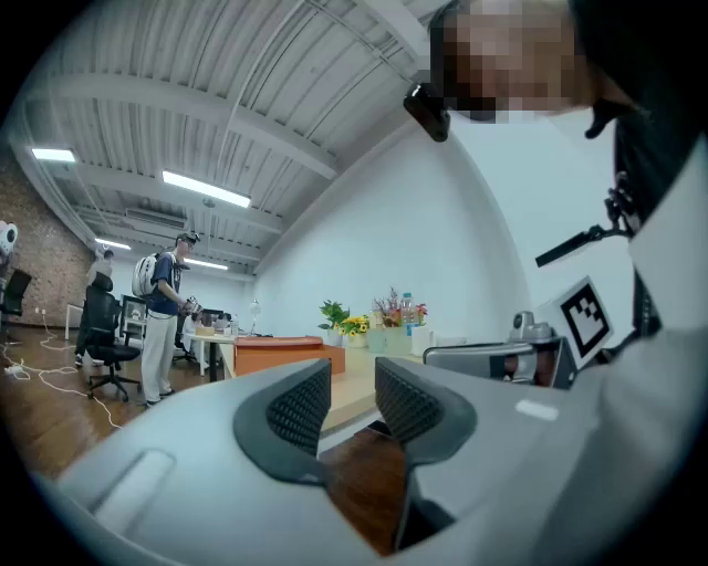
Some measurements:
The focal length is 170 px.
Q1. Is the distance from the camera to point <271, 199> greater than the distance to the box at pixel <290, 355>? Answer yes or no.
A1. yes

